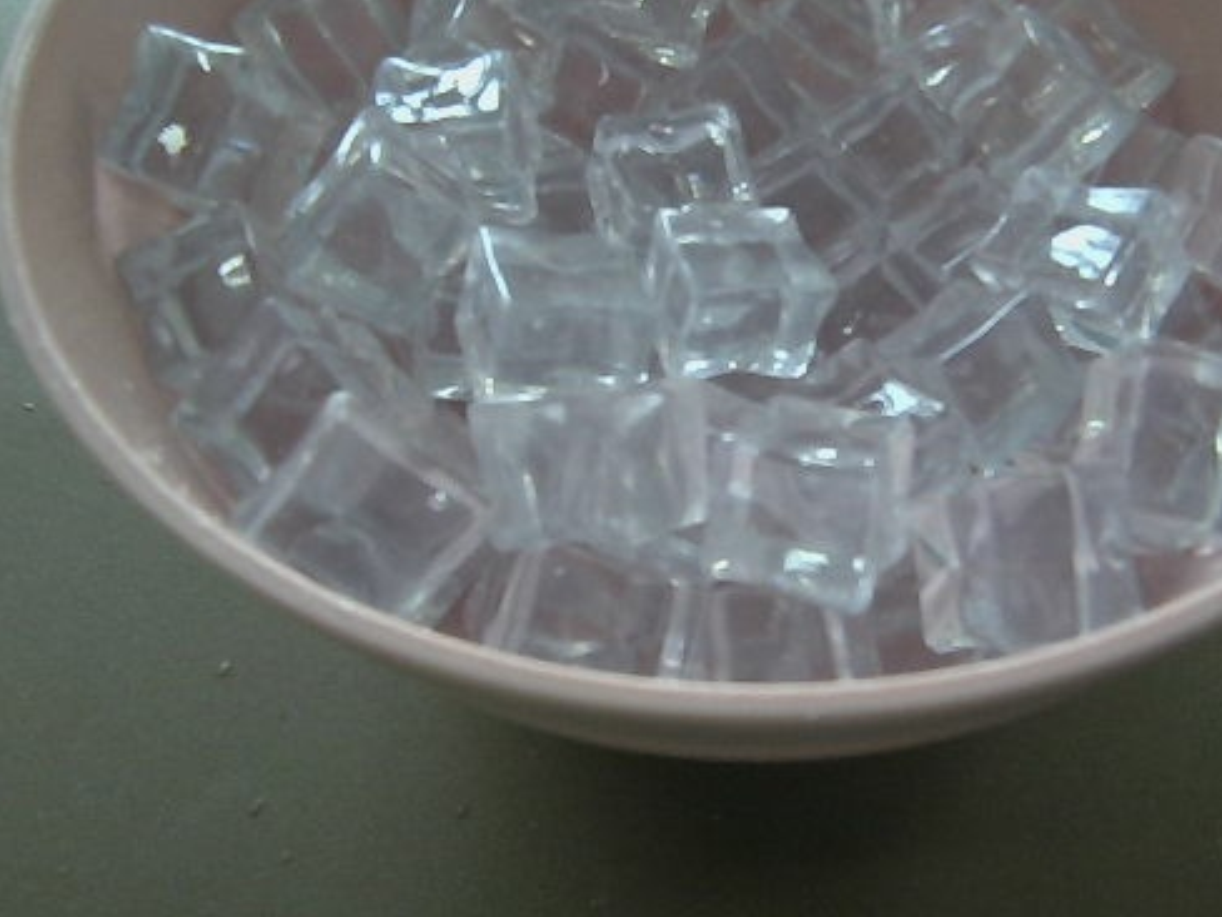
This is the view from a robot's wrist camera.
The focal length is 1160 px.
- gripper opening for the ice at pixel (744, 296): 30 mm
